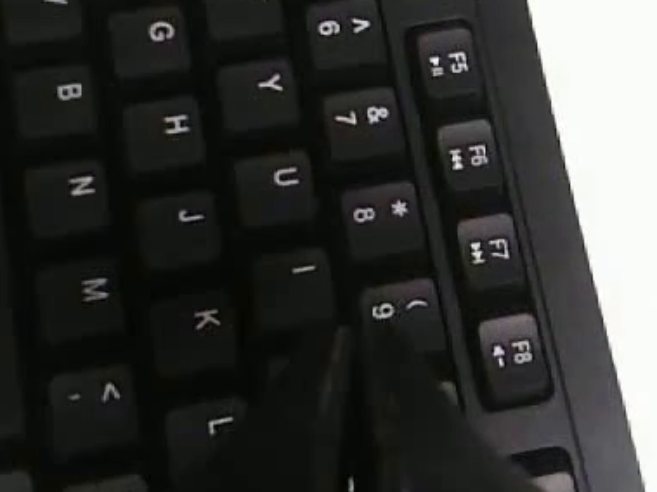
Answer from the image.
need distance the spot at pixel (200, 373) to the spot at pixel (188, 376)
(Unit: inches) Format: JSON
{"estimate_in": 0.1}

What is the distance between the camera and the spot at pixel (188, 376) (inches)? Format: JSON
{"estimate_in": 6.2}

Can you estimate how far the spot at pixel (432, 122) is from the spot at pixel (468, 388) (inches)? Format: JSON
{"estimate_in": 2.0}

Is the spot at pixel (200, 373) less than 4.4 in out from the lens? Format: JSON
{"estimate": false}

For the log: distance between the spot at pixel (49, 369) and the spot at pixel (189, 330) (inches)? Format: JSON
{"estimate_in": 1.0}

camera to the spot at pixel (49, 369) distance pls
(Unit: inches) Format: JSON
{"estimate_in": 6.2}

